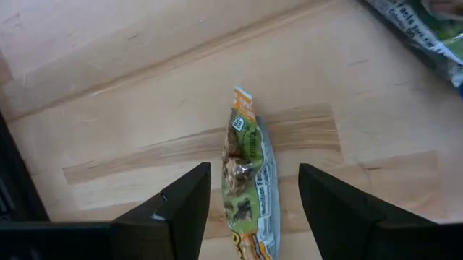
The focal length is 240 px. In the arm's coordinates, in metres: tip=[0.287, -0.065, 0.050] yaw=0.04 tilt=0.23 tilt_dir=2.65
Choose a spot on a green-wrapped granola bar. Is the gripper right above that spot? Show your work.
Green-wrapped granola bar: pixel (248, 180)
Spot straight below the gripper: (260, 153)
Gap right in the image: about -0.008 m
Gap up in the image: about -0.018 m
Image right, in the arm's axes = (cos(yaw), sin(yaw)) = (cos(0.04), sin(0.04)) = (0.999, 0.040)
Image up, in the arm's axes = (-sin(yaw), cos(yaw)) = (-0.040, 0.999)
Move = gap right * image right + gap up * image up = -0.008 * (0.999, 0.040) + (-0.018) * (-0.040, 0.999) = (-0.007, -0.018) m
Target = tip + move = (0.287, -0.065) + (-0.007, -0.018) = (0.280, -0.083) m
Length of the move = sqrt((-0.007)^2 + (-0.018)^2) = 0.019 m
Lined up (within 0.02 m)? 0.019 < 0.02, so yes
